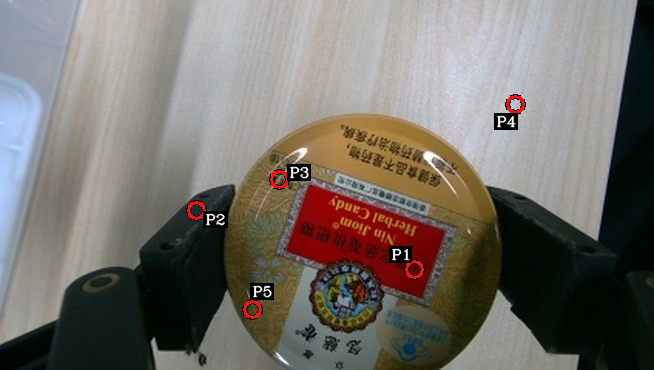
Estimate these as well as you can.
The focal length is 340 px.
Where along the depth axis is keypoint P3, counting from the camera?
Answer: About 8.0 cm.
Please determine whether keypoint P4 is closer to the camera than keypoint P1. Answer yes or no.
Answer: No
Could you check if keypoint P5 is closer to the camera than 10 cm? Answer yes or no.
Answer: Yes
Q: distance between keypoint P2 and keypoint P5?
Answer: About 2.8 cm.
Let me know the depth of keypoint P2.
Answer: I'd say 8.1 cm.
